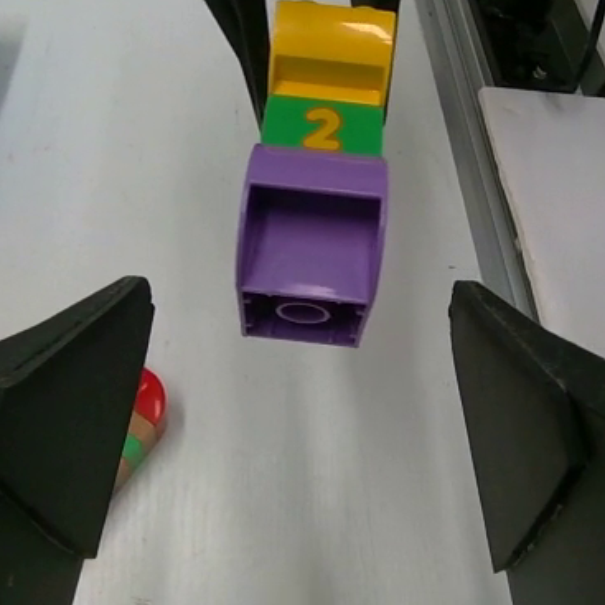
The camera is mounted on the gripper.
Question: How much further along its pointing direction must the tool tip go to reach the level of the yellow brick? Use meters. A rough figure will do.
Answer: 0.06

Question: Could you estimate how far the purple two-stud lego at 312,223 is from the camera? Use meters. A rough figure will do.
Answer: 0.15

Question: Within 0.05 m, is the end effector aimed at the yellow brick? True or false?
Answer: true

